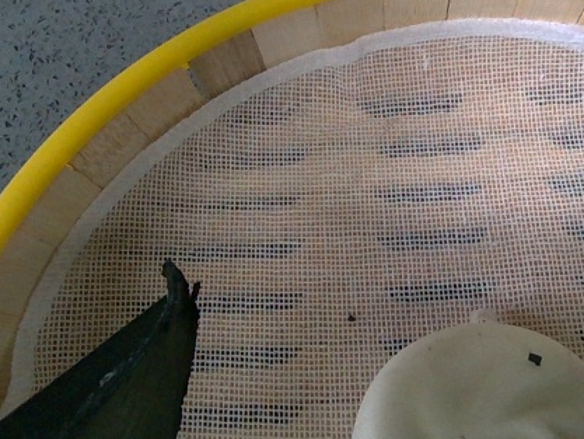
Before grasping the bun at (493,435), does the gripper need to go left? No
